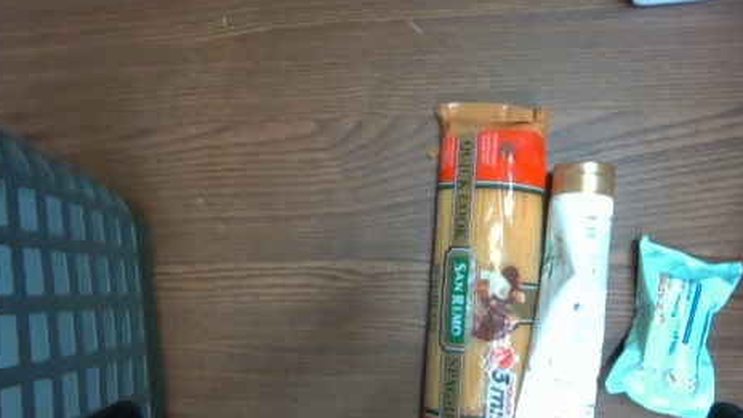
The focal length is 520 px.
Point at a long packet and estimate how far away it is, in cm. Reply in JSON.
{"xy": [485, 269], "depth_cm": 40.2}
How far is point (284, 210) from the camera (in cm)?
45.2
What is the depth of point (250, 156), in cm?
45.8
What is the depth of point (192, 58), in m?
0.468
